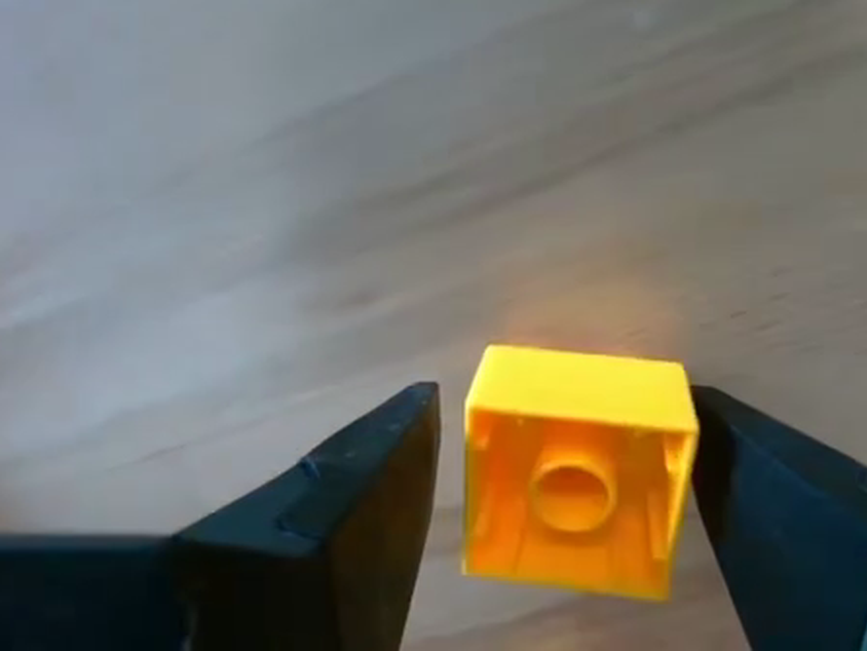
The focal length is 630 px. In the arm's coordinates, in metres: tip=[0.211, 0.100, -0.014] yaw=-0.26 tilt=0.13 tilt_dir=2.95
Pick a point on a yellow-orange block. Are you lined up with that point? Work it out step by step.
Yellow-orange block: pixel (579, 418)
Going straight down, the gripper lands at: (575, 416)
Offset right in the image ≈ 0.001 m
Offset up in the image ≈ 0.011 m
Image right, in the arm's axes = (cos(yaw), sin(yaw)) = (cos(-0.26), sin(-0.26)) = (0.966, -0.257)
Image up, in the arm's axes = (-sin(yaw), cos(yaw)) = (0.257, 0.966)
Move = offset right * image right + offset up * image up = 0.001 * (0.966, -0.257) + 0.011 * (0.257, 0.966) = (0.004, 0.010) m
Goal = tip + move = (0.211, 0.100) + (0.004, 0.010) = (0.215, 0.110) m
Length of the move = sqrt(0.004^2 + 0.010^2) = 0.011 m
Lined up (within 0.02 m)? 0.011 < 0.02, so yes
